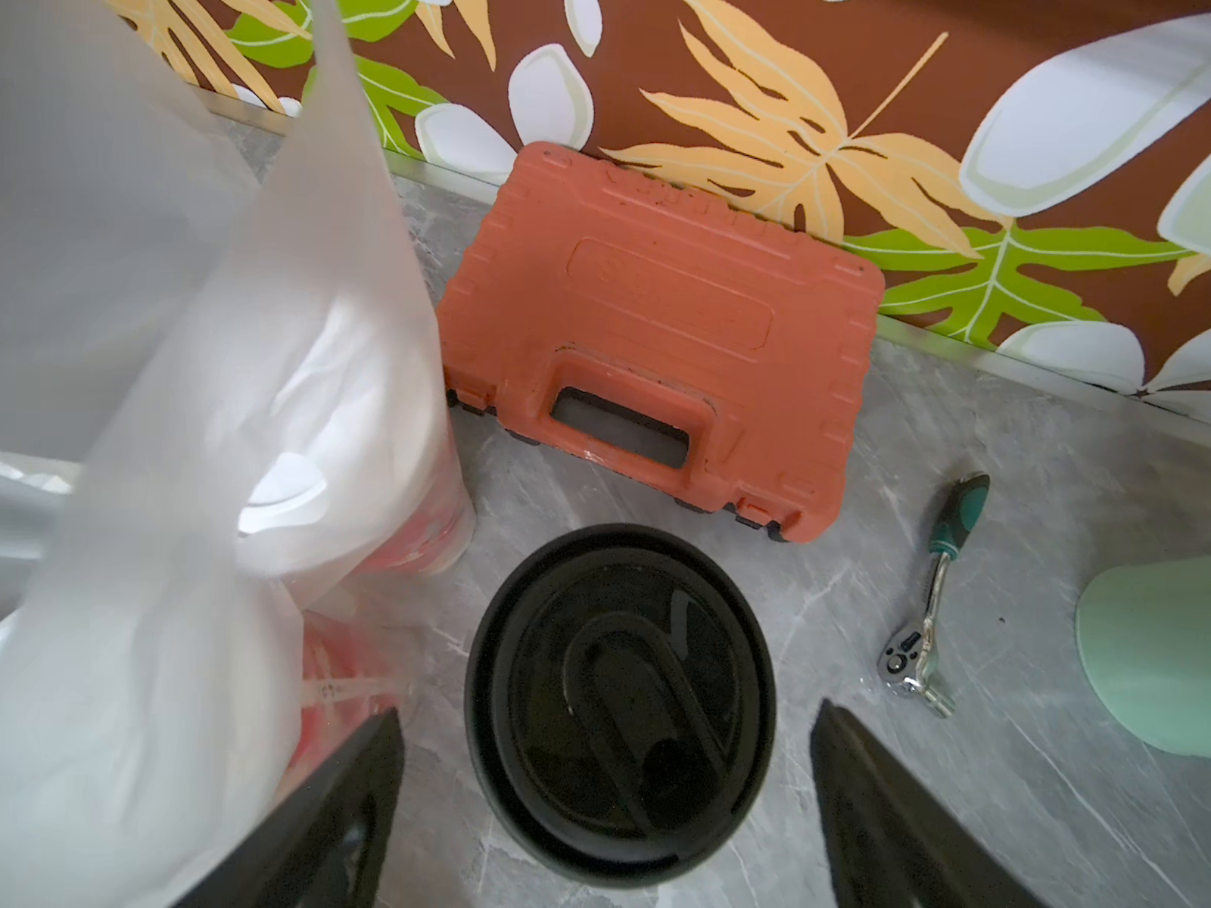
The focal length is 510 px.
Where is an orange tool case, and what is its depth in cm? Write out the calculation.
Location: (656, 338)
Edge pixels: (464, 253), (857, 414)
Size in the image = √((857 - 464)² + (414 - 253)²) = 425 px
Physical size ≈ 26.0 cm
Distance = focal length × physical size / size in the image = 510 × 26.0 / 425 = 31.2 cm
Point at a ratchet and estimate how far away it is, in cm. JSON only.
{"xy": [935, 596], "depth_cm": 31.4}
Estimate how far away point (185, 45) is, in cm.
42.2
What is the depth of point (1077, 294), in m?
0.35
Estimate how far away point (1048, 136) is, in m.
0.28
